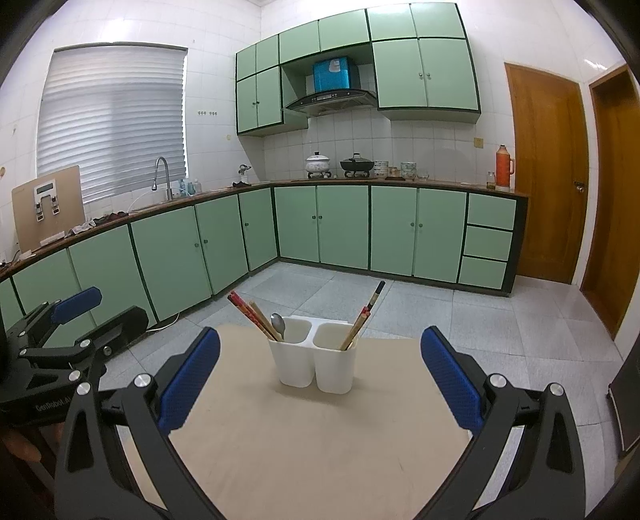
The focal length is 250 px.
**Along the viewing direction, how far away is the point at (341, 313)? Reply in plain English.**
The point at (341, 313) lies at roughly 156.2 centimetres from the camera.

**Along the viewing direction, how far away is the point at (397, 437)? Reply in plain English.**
The point at (397, 437) lies at roughly 30.6 centimetres from the camera.

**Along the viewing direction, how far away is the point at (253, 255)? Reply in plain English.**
The point at (253, 255) lies at roughly 211.1 centimetres from the camera.

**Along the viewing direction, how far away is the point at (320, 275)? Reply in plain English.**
The point at (320, 275) lies at roughly 209.9 centimetres from the camera.

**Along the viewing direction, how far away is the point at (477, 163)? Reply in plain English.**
The point at (477, 163) lies at roughly 171.4 centimetres from the camera.

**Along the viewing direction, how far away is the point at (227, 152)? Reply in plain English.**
The point at (227, 152) lies at roughly 224.4 centimetres from the camera.

